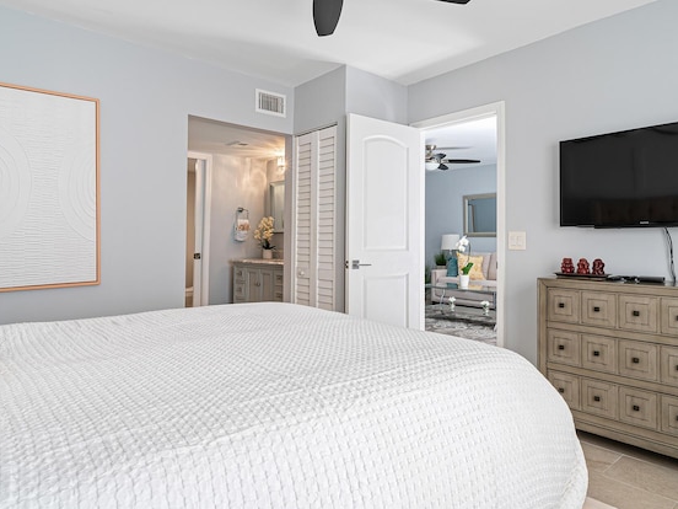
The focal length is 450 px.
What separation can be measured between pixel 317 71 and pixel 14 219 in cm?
244

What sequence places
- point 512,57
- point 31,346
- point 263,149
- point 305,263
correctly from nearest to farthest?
point 31,346 < point 512,57 < point 305,263 < point 263,149

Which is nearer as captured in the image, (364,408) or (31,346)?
(364,408)

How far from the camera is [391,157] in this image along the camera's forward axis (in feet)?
12.2

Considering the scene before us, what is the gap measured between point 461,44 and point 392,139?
2.90ft

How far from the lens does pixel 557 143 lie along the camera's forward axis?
2984mm

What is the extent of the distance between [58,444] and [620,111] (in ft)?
10.3

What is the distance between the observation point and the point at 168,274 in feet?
11.4

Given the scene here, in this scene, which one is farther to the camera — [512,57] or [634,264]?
[512,57]

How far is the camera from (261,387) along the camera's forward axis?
37.2 inches

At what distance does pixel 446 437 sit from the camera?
94 centimetres

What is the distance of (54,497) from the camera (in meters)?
0.60

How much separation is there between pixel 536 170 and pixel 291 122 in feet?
7.23

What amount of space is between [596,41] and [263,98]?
8.54 feet

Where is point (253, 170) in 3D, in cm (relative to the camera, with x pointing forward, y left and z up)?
(652, 123, 122)

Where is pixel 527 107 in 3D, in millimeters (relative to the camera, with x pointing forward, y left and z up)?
(3141, -1352, 1052)

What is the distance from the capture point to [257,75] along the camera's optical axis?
390 centimetres

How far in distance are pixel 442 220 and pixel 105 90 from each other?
6.69 m

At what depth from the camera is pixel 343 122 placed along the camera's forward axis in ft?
12.0

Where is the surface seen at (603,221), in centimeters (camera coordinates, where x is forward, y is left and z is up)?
(265, -161, 20)

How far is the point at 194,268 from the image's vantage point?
5967 mm

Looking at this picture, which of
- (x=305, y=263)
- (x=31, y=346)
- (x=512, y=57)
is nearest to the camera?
(x=31, y=346)
